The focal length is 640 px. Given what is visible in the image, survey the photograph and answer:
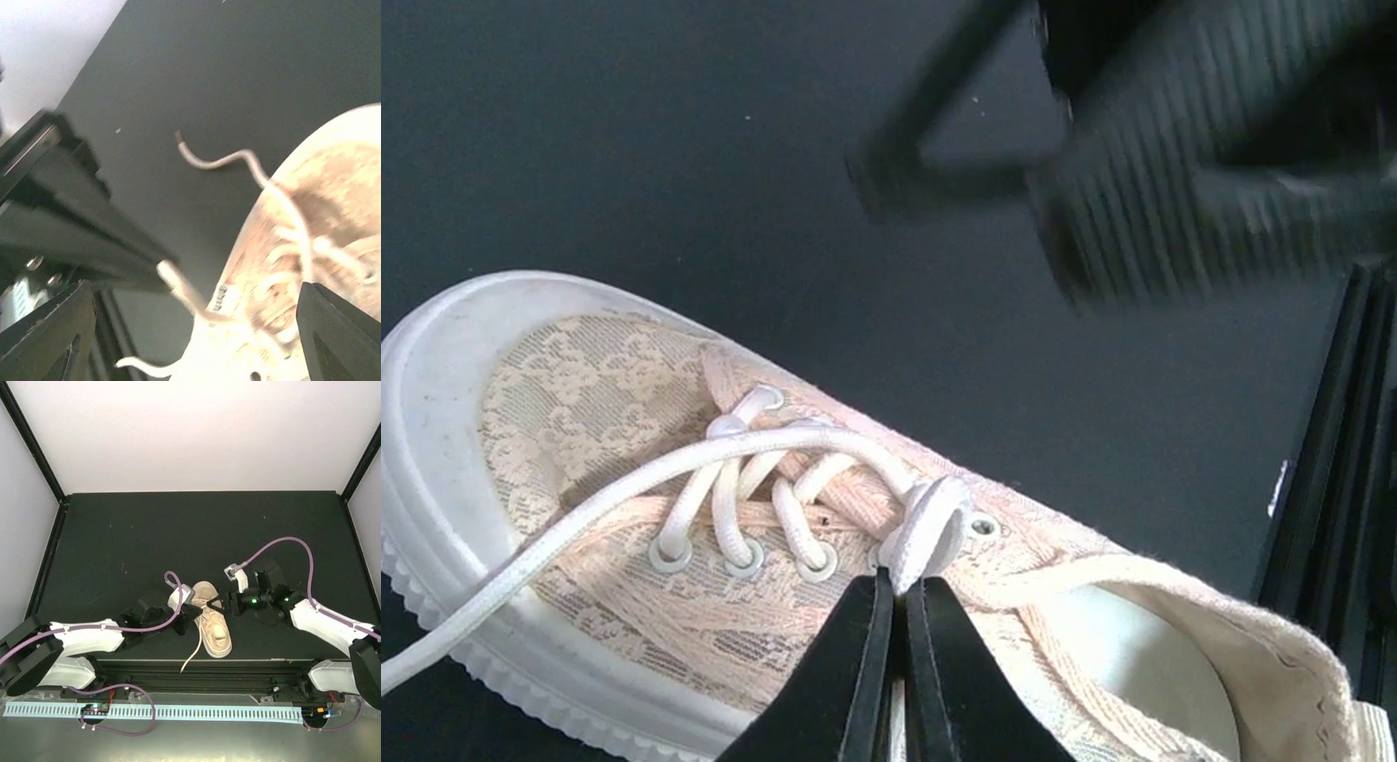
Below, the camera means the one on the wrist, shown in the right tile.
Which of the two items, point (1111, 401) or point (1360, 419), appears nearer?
point (1111, 401)

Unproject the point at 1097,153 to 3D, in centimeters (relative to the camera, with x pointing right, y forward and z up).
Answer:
(2.1, 6.4, 2.3)

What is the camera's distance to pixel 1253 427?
0.32m

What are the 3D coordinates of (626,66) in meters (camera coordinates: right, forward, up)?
(-0.123, 0.302, 0.148)

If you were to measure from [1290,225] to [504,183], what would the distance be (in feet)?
0.84

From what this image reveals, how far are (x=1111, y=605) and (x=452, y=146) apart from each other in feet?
0.89

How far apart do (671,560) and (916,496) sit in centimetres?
5.5

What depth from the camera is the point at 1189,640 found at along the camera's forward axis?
156mm

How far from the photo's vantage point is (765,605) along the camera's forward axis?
0.441 feet

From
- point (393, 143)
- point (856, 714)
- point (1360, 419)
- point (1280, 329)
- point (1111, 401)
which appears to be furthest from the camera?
point (1280, 329)

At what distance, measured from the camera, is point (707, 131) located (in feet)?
0.97

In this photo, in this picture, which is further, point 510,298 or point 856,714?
point 510,298

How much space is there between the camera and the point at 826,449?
15.2cm

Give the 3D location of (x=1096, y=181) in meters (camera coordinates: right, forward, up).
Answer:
(0.021, 0.065, 0.020)

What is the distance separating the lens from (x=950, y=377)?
10.40 inches

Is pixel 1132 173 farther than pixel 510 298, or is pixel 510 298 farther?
pixel 510 298

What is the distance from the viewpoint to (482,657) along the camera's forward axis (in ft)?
0.44

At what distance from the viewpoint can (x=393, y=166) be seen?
22.4 cm

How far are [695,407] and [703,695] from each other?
0.07 meters

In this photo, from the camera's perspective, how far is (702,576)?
0.14m

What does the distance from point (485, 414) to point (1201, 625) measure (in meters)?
0.17

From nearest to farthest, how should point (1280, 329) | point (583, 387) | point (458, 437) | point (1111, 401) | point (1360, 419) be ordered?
point (458, 437) → point (583, 387) → point (1111, 401) → point (1360, 419) → point (1280, 329)

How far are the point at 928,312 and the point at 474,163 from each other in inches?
7.25
